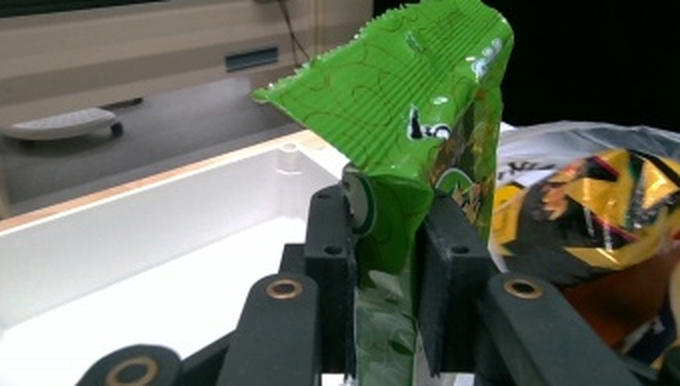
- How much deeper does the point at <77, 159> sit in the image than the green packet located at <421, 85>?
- 159.2 centimetres
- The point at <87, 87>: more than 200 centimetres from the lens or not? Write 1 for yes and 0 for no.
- 0
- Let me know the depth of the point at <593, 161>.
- 26.9 centimetres
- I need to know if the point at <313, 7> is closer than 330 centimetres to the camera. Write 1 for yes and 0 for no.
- 1
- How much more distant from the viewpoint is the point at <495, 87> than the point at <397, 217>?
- 5.1 centimetres
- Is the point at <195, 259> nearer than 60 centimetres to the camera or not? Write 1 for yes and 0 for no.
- 1
